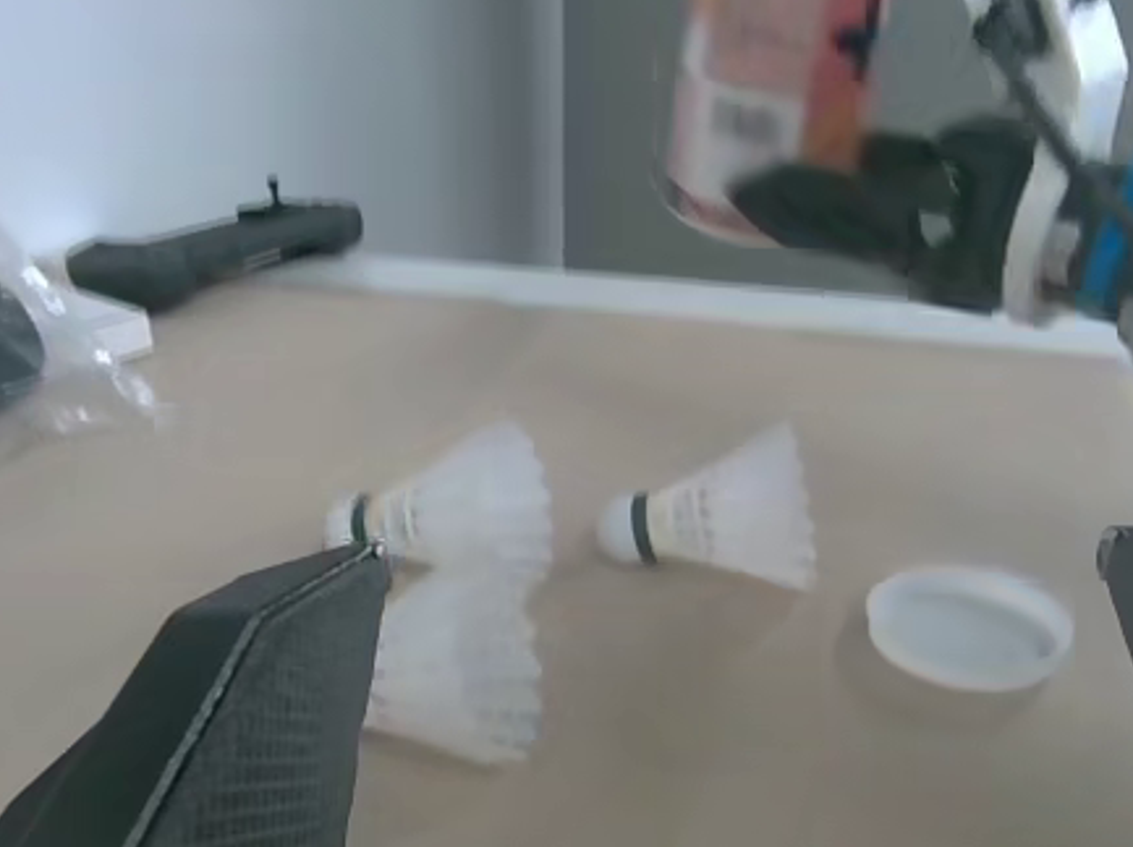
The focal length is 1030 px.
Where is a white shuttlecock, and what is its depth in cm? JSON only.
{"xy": [736, 516], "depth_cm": 36.7}
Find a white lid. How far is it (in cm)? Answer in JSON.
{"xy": [979, 631], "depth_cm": 34.8}
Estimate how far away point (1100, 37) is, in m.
0.330
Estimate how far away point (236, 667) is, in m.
0.068
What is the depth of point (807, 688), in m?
0.324
